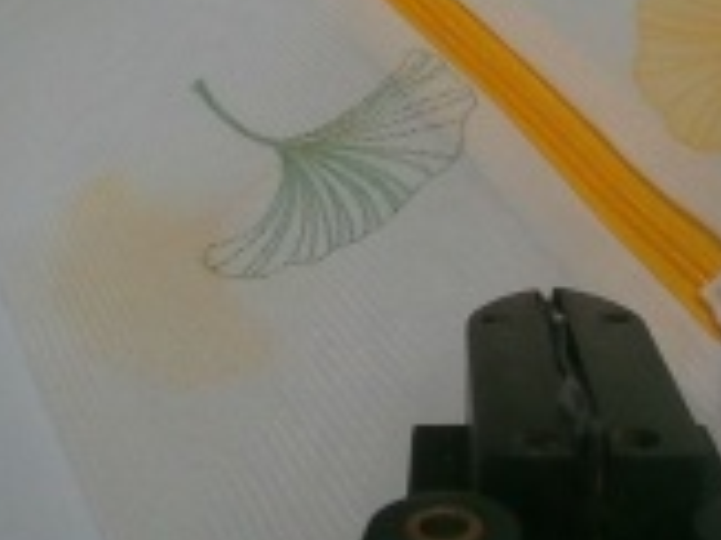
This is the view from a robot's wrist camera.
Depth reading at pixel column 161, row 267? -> 0.172 metres.
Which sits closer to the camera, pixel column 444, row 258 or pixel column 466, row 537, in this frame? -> Pixel column 466, row 537.
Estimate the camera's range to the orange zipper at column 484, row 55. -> 0.173 metres.
